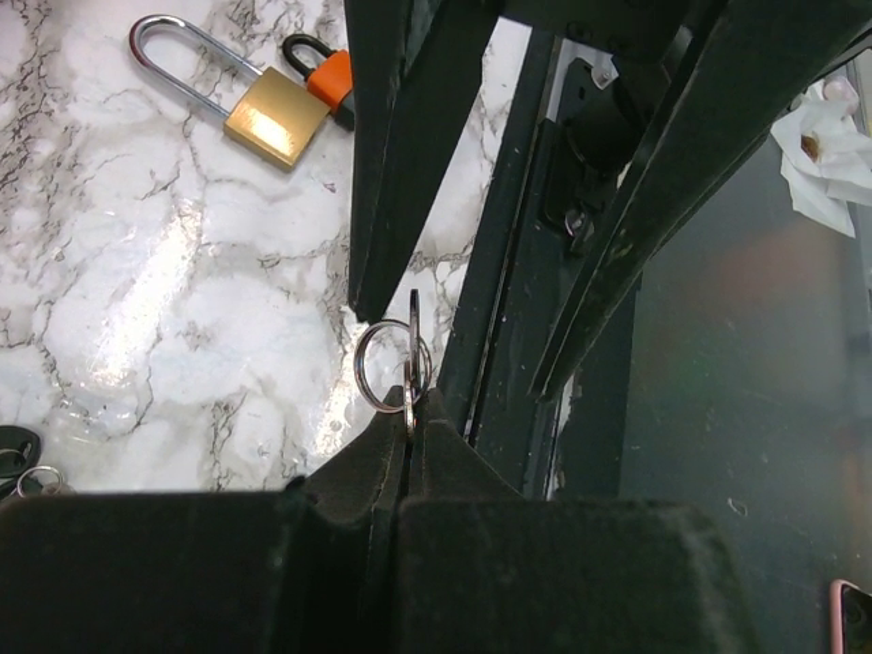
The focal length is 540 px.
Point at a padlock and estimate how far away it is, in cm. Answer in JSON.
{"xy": [277, 116], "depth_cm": 32.5}
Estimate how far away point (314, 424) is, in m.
0.298
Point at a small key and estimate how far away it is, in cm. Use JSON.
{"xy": [19, 443], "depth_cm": 22.8}
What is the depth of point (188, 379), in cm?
27.3
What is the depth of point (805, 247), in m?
0.631
